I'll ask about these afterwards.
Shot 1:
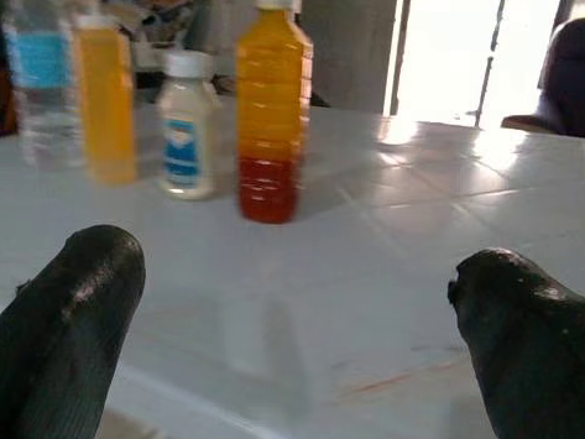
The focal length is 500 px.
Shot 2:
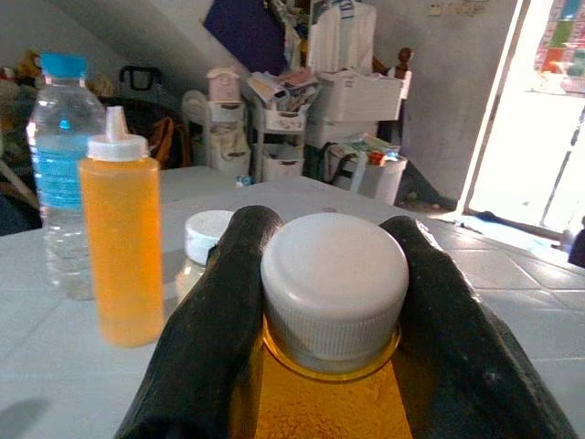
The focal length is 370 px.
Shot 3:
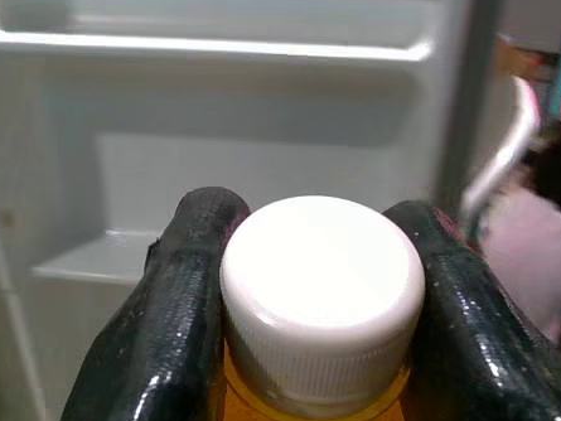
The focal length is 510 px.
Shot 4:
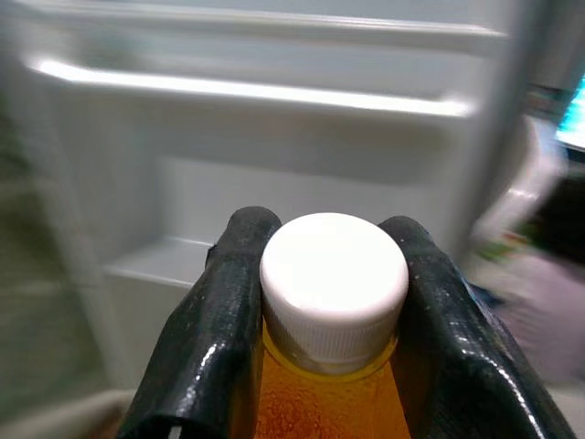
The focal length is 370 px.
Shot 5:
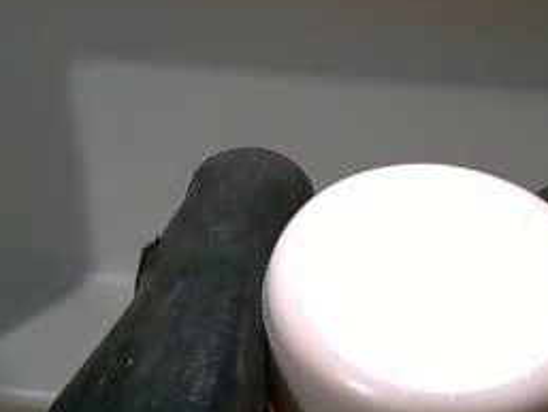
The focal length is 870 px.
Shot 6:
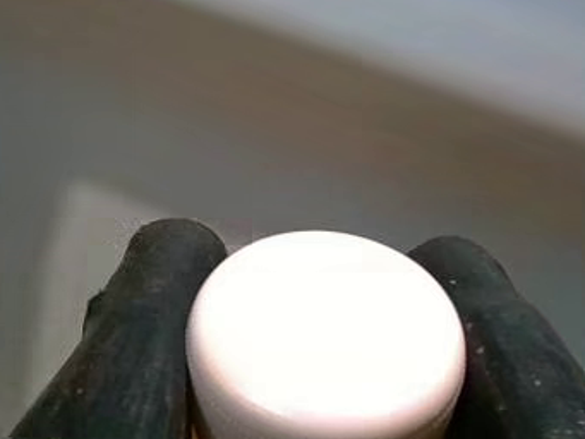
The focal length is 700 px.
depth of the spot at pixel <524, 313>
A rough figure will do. roughly 75 mm
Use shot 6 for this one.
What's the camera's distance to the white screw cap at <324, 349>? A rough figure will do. roughly 67 mm
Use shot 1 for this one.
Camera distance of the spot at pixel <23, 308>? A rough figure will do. roughly 66 mm
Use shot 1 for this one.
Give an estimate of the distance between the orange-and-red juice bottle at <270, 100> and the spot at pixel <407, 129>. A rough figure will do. roughly 483 mm
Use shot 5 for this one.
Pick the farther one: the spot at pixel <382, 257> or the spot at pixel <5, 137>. the spot at pixel <5, 137>
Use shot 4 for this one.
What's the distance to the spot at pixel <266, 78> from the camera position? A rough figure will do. roughly 277 mm
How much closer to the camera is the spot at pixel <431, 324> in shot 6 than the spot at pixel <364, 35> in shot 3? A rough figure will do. 268 mm
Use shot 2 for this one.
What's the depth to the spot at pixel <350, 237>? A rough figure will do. roughly 73 mm
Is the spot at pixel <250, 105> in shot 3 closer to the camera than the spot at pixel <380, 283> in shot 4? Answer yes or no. no
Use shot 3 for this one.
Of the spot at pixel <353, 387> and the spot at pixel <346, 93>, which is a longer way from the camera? the spot at pixel <346, 93>
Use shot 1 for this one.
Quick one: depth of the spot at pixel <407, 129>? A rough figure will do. roughly 839 mm
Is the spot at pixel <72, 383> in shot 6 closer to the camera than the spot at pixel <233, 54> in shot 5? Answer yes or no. yes
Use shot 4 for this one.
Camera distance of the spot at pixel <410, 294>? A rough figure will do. roughly 69 mm
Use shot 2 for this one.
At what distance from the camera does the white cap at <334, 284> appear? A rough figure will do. roughly 64 mm
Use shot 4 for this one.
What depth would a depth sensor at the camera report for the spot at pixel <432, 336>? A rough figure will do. roughly 60 mm
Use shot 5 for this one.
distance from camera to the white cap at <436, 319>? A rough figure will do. roughly 65 mm
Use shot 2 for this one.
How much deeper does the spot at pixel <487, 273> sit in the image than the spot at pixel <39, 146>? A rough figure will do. roughly 185 mm
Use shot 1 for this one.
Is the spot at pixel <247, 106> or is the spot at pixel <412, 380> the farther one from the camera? the spot at pixel <247, 106>
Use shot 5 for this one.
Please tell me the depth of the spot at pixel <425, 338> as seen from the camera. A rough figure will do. roughly 64 mm
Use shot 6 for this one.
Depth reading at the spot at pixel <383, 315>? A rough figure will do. roughly 71 mm
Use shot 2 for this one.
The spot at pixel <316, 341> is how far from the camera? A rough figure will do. roughly 64 mm
